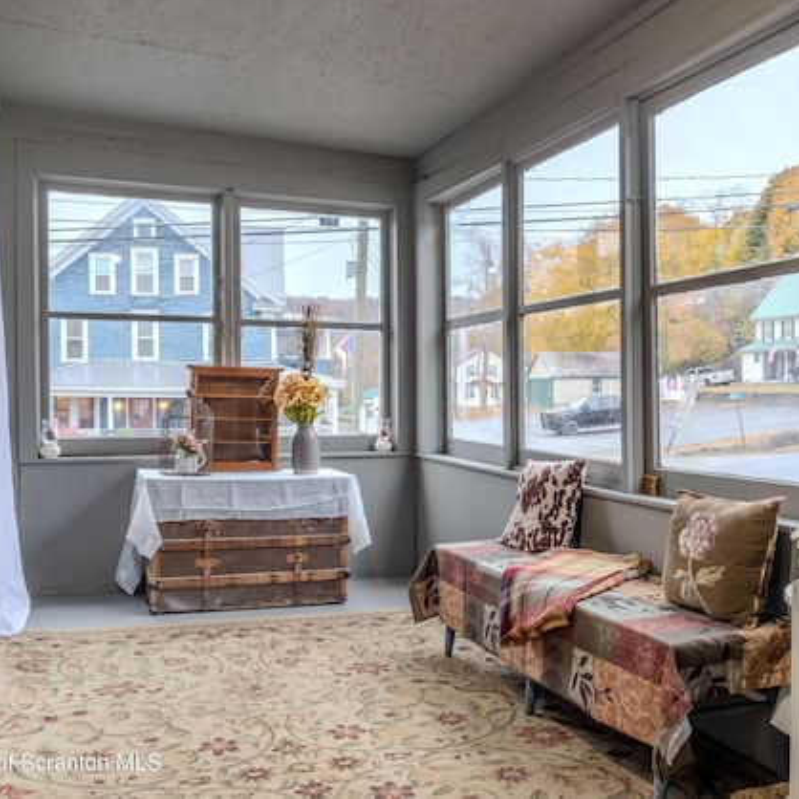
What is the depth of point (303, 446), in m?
5.30
